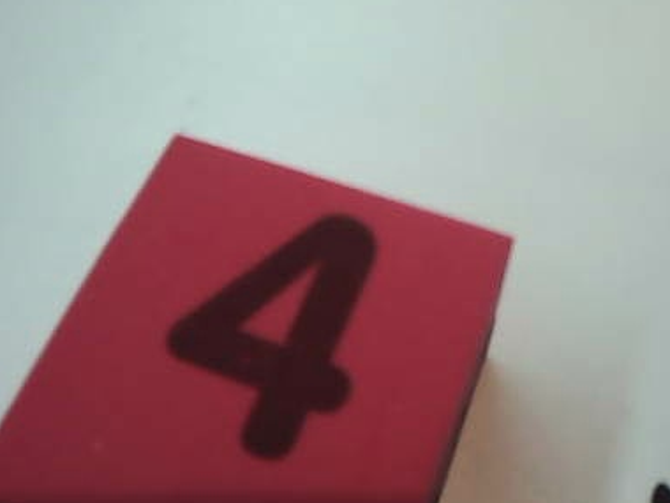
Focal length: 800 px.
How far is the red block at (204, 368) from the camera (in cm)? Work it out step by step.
Physical size ~ 4.5 cm
Endpoints: (62, 322), (451, 449)
Size in the image = sqrt((451 - 62)**2 + (449 - 322)**2) = 409 px
Distance = focal length * physical size / size in the image = 800 * 4.5 / 409 = 8.8 cm
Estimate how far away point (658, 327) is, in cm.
14.9
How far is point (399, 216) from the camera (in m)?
0.096
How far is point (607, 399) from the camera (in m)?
0.143
